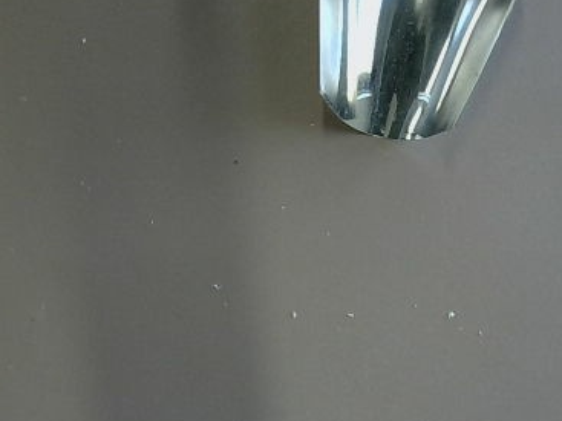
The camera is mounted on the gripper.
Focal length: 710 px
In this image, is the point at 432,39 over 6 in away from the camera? Yep
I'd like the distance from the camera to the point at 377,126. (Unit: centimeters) 34.8
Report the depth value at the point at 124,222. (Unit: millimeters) 372
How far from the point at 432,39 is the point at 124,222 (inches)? 7.1
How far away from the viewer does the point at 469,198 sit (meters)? 0.354
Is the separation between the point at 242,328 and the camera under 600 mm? Yep
